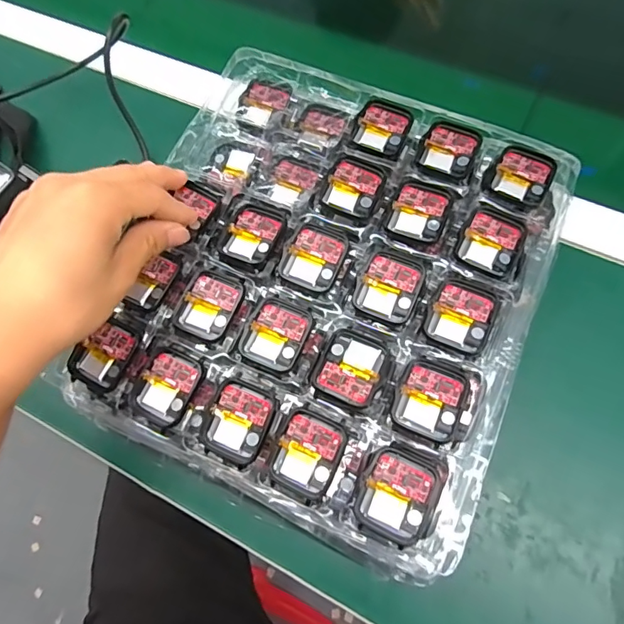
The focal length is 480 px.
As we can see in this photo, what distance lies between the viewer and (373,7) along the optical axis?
1.048m

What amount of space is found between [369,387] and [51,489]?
3.334ft

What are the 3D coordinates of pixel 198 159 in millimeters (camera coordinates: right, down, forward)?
(-84, -112, 350)

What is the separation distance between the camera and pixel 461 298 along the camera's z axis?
0.949 feet

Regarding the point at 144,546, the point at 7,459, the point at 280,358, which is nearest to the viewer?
the point at 280,358

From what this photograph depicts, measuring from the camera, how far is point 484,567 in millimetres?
297

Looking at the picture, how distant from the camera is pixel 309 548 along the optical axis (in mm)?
304

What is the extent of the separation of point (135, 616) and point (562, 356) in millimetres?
468

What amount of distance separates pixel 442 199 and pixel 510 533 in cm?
21.8

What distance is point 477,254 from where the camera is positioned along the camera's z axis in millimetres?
300

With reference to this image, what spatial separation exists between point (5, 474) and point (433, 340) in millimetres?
1088

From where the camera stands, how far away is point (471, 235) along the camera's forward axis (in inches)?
11.92

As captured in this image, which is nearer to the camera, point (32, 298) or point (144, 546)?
point (32, 298)

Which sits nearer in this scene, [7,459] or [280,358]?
[280,358]

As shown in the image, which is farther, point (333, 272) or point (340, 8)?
point (340, 8)

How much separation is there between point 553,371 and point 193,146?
0.994 ft

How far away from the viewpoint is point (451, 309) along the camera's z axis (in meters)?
0.288

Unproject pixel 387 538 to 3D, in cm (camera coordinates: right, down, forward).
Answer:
(4.0, 11.9, 25.0)

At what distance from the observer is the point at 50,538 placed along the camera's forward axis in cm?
99.0

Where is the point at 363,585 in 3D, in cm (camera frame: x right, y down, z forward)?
(3.2, 16.7, 29.2)

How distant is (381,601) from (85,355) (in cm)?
23.9

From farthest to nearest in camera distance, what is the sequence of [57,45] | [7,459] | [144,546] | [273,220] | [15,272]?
[7,459]
[57,45]
[144,546]
[273,220]
[15,272]

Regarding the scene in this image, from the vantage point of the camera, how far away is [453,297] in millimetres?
290
